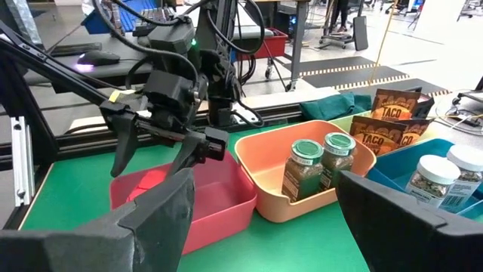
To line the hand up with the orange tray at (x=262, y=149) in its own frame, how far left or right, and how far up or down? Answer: 2.1 centimeters right / 12.0 centimeters down
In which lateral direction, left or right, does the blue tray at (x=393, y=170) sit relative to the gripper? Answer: right
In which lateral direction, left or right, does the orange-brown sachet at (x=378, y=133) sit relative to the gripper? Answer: right
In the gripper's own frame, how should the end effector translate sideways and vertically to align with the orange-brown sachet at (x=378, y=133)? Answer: 21.2 centimeters right / 8.0 centimeters down
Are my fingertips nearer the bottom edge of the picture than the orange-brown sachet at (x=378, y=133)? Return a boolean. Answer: true
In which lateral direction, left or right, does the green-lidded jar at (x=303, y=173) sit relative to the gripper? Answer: right
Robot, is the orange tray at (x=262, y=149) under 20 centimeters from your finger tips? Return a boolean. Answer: false
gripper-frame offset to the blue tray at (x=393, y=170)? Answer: 25.6 centimeters right / 15.2 centimeters down / 29.2 centimeters forward
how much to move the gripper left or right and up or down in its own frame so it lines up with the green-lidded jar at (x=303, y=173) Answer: 7.1 centimeters right / 11.2 centimeters down
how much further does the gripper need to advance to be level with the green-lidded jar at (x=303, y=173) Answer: roughly 20.9 centimeters
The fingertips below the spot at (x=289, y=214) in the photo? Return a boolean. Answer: false
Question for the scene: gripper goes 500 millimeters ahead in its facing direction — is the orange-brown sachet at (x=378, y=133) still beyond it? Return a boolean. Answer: false
